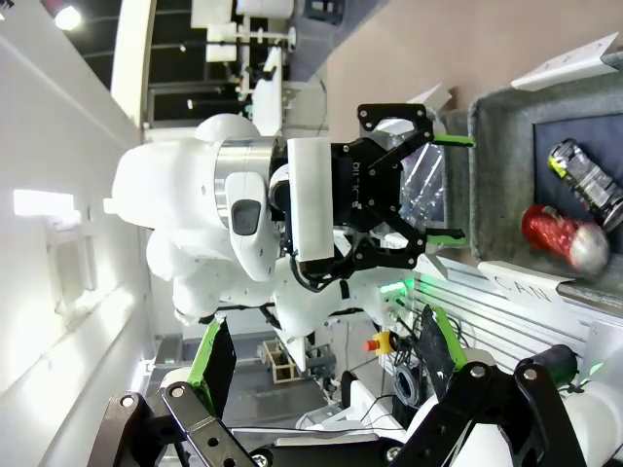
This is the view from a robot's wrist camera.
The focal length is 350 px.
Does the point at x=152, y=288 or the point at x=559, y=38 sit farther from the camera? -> The point at x=152, y=288
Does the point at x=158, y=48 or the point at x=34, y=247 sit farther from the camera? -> The point at x=158, y=48
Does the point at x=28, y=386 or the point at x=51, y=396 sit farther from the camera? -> The point at x=51, y=396
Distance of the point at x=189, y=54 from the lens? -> 5.51 m
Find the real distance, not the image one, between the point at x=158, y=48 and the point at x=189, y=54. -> 0.62 m
